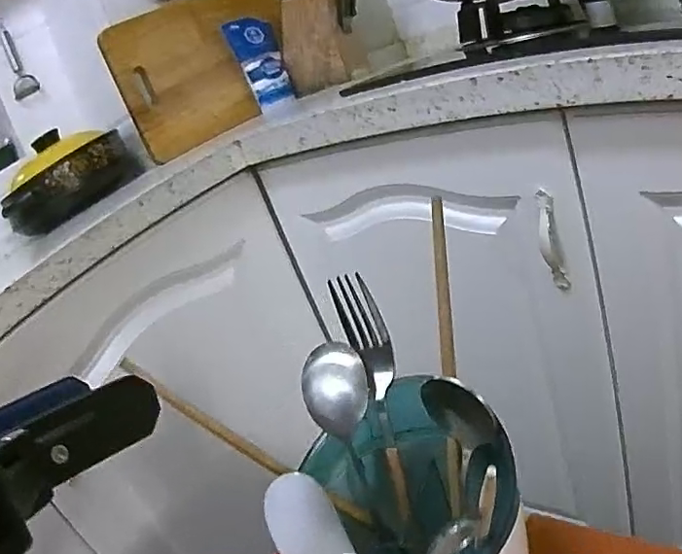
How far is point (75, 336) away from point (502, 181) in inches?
19.42

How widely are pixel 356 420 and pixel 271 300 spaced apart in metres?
0.554

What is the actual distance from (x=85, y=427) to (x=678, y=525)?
743 millimetres

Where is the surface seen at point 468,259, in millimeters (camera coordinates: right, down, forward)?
(139, -21, 657)

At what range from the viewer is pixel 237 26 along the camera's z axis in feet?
3.429

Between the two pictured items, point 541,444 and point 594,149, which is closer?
point 594,149

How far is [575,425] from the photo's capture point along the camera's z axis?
672mm

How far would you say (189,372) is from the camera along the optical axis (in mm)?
755

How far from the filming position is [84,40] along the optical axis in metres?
1.029

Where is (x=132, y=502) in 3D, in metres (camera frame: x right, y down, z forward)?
(-0.271, 0.265, 0.687)

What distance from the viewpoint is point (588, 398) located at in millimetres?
637

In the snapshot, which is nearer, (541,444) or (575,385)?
(575,385)

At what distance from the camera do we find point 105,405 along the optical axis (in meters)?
0.157

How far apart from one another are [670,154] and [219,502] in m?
0.694

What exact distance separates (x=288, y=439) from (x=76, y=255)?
1.393 ft

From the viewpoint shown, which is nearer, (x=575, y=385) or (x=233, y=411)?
(x=575, y=385)

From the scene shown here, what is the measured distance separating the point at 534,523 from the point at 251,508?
55.6 centimetres

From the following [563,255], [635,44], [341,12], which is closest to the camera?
[635,44]

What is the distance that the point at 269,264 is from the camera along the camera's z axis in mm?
847

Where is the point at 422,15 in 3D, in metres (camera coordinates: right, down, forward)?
(0.142, -0.551, 1.157)

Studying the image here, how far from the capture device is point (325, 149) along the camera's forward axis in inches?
28.06

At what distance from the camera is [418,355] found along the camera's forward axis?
2.638 feet

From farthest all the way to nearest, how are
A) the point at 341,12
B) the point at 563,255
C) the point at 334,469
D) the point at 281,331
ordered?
the point at 341,12 → the point at 281,331 → the point at 563,255 → the point at 334,469
